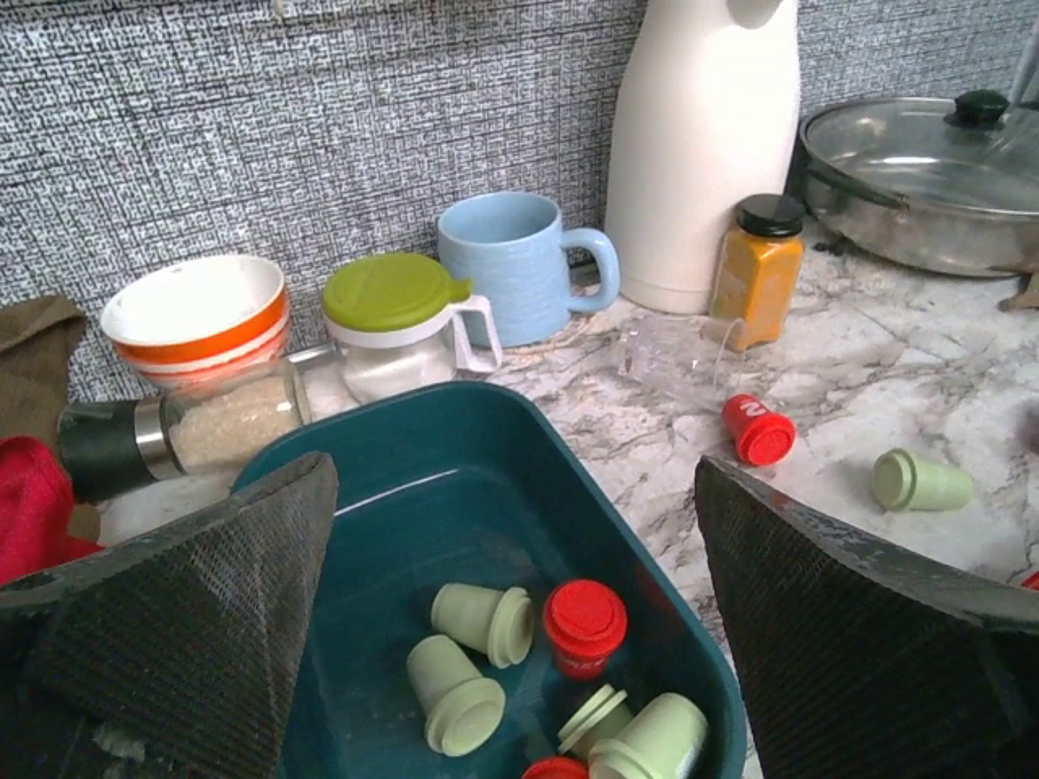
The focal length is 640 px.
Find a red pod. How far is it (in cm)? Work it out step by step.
Location: (763, 434)
Edge pixels: (723, 413), (787, 452)
Apparent size = √((787 - 723)² + (452 - 413)²) = 75 px
Actual size ≈ 4.4 cm
Distance = focal length · actual size / apparent size = 640 · 4.4 / 75 = 37.5 cm
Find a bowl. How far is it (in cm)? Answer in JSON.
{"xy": [206, 317], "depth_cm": 45.9}
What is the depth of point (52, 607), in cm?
6.4
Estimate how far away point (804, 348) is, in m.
0.482
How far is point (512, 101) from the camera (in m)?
0.507
